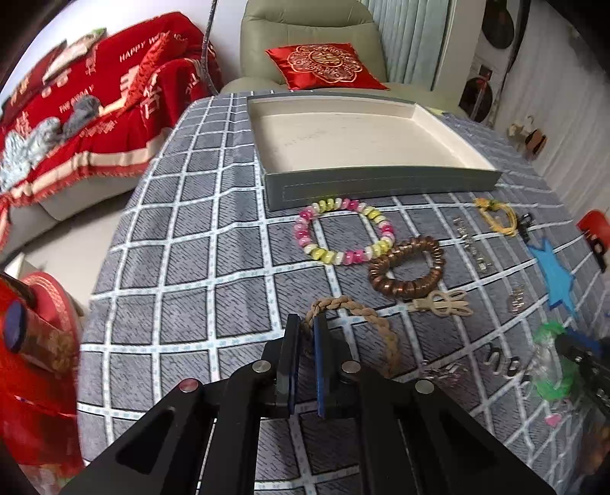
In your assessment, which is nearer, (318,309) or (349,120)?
(318,309)

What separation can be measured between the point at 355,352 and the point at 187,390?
9.0 cm

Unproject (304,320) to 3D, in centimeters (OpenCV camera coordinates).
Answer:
(-0.2, 3.4, 13.3)

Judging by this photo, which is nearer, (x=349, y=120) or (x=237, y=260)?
(x=237, y=260)

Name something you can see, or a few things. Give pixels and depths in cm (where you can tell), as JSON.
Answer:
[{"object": "empty grey tray", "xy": [381, 182], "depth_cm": 18.1}, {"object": "tan braided bracelet", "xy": [376, 320]}, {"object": "brown coil bracelet", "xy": [408, 281]}, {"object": "beige rabbit clip", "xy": [442, 305], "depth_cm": 13.8}]

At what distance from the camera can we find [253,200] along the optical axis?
0.609ft

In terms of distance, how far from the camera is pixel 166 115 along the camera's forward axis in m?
0.60

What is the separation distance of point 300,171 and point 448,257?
132 millimetres

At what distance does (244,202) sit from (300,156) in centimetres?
8.1

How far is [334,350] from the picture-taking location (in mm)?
93

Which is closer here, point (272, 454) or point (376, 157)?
point (272, 454)

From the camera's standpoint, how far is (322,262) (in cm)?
15.5

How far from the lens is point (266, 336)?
12.5 centimetres

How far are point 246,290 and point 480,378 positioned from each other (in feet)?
0.55

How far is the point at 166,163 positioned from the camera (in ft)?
0.69

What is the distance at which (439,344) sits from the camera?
0.12 m

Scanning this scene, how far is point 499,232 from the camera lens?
189 mm

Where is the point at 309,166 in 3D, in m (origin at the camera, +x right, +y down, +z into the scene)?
(0.001, -0.090, 0.212)
